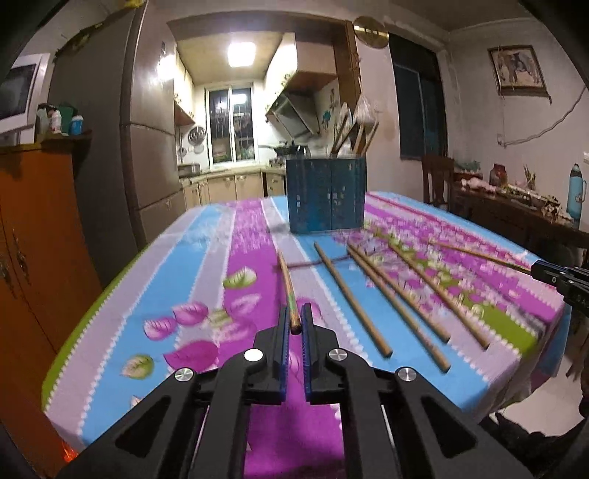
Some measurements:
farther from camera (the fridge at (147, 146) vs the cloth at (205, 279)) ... The fridge.
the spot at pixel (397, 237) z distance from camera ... 38.2 cm.
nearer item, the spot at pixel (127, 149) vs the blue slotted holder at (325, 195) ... The blue slotted holder at (325, 195).
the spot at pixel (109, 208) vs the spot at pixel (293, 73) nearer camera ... The spot at pixel (109, 208).
